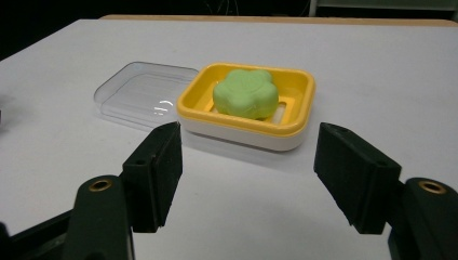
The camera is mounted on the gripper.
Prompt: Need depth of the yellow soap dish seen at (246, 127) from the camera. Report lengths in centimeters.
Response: 20.8 cm.

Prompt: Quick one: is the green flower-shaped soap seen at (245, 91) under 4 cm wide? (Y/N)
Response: N.

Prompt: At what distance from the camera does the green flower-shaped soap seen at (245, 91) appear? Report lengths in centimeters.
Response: 22.0 cm.

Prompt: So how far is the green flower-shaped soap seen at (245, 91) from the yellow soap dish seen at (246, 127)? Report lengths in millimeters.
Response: 36 mm.

